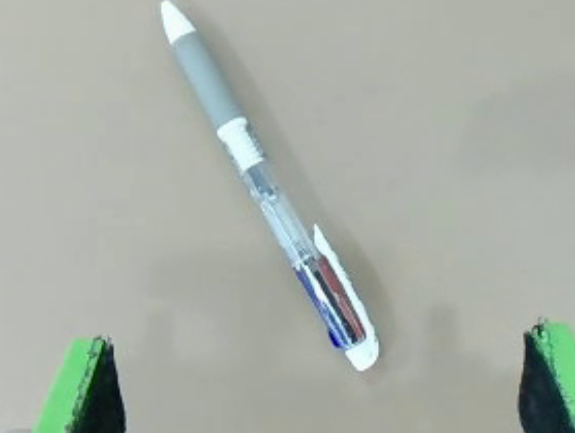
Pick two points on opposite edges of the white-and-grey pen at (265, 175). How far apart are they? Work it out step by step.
Real size: about 13.9 cm
Opposite edges: (168, 1), (371, 364)
Apparent size = sqrt((371 - 168)^2 + (364 - 1)^2) = 416 px
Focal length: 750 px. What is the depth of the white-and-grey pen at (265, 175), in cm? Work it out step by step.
Distance from the camera = focal length * real size / apparent size = 750 * 13.9 / 416 = 25.1 cm
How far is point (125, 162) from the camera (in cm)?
25.7
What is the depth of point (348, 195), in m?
0.245
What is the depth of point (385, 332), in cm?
23.8
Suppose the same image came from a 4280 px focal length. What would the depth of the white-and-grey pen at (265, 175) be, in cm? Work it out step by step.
Distance from the camera = focal length * real size / apparent size = 4280 * 13.9 / 416 = 143.0 cm
